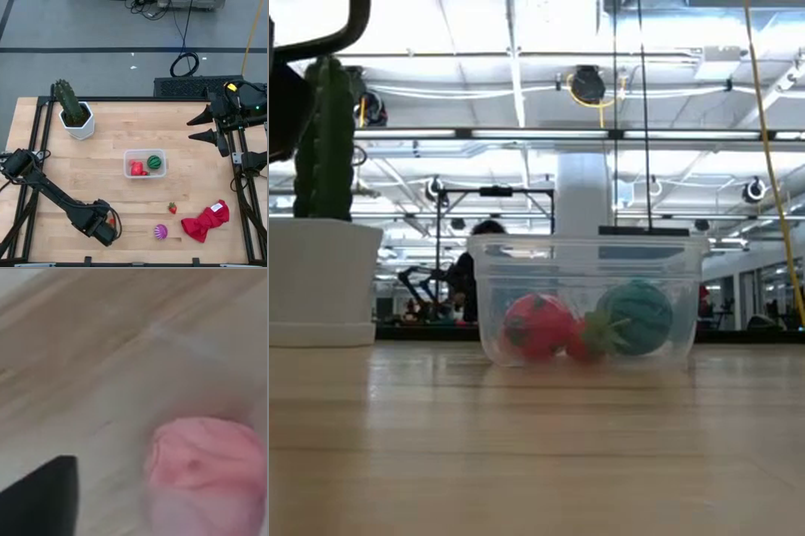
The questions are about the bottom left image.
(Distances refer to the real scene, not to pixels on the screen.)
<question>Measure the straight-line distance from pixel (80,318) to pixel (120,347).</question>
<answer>0.4 inches</answer>
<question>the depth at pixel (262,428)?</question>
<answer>4.6 inches</answer>
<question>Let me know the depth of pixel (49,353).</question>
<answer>4.4 inches</answer>
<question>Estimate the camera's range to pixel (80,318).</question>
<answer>4.3 inches</answer>
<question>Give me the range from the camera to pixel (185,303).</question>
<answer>4.2 inches</answer>
